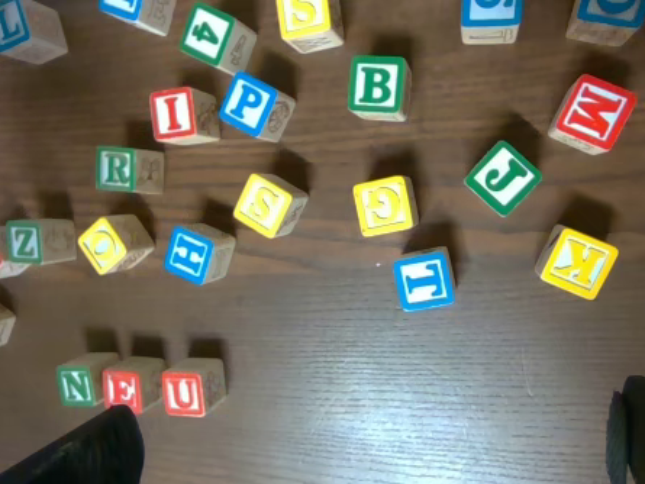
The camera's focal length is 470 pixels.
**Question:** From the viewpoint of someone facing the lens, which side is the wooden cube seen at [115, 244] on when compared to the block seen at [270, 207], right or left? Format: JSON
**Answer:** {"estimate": "right"}

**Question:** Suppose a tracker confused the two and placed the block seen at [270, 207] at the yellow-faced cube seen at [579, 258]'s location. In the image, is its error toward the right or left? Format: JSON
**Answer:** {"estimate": "right"}

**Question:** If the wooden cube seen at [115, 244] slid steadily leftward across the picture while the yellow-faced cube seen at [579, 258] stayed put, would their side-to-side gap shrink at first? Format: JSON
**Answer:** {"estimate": "no"}

